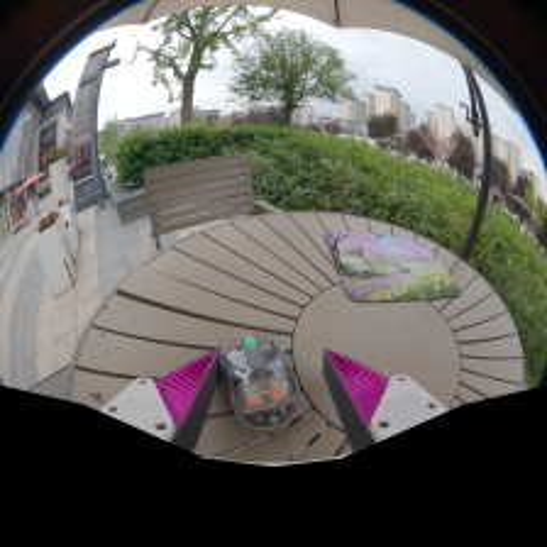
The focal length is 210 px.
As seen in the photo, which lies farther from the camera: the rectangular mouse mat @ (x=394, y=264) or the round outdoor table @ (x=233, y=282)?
The rectangular mouse mat.

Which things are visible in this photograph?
A round slatted table, a transparent computer mouse, a colourful mat, a slatted chair or bench, a hedge, trees, planters, buildings and two gripper fingers are visible.

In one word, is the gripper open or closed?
Open

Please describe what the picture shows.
The picture shows a gripper with magenta and black fingers positioned around a transparent mouse-shaped device on a round outdoor table, with greenery and city buildings beyond.

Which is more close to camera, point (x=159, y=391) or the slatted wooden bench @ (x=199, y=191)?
Point (x=159, y=391).

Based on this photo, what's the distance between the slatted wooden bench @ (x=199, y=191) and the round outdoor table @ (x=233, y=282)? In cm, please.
Approximately 70.0 centimeters.

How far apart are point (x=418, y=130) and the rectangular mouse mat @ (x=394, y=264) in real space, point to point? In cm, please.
Approximately 536.9 centimeters.

